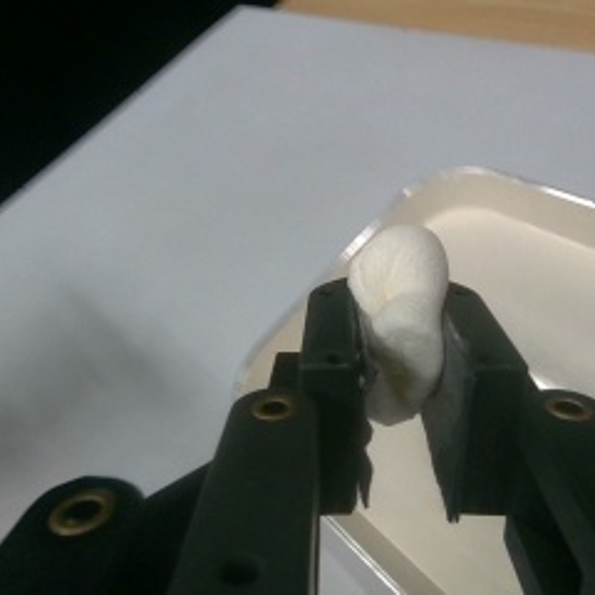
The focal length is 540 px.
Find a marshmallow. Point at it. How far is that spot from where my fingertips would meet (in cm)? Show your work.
Where the fingertips would meet: at (379, 328), depth ≈ 11.2 cm
Marshmallow: at (397, 273), depth ≈ 10.0 cm
Forward = object depth − fingertip depth = 10.0 − 11.2 = -1.2 cm
Right of the fingertips ≈ 0.3 cm
Down from the fingertips ≈ -1.1 cm
Total distance = √(forward² + right² + down²) = √((-1.2)² + 0.3² + (-1.1)²) = 1.7 cm
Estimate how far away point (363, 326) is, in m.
0.096
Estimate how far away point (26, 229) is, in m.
0.395
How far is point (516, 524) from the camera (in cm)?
7.4
